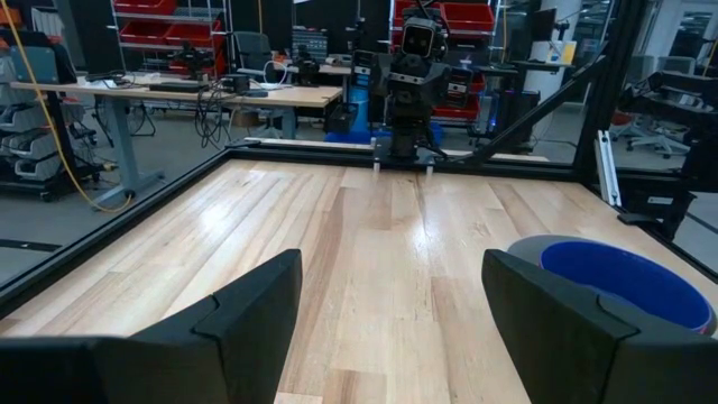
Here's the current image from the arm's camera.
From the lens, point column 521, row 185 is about 72 centimeters away.
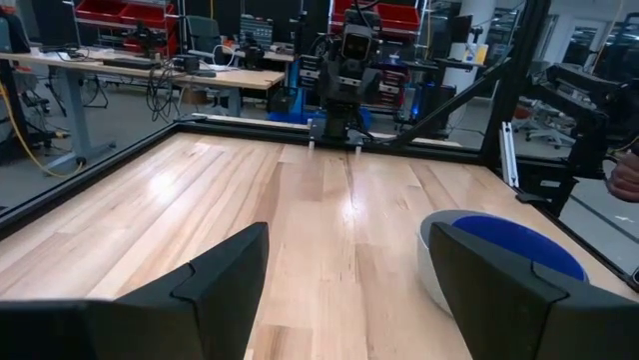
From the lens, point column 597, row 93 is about 71 centimeters away.
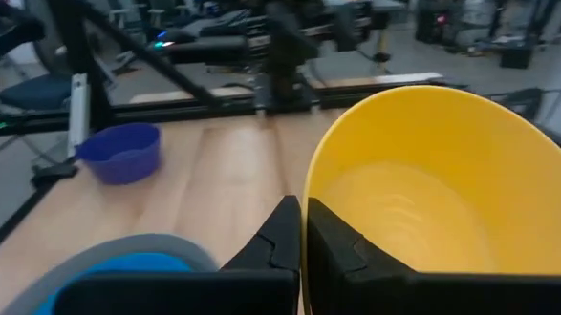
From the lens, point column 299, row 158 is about 47 centimeters away.
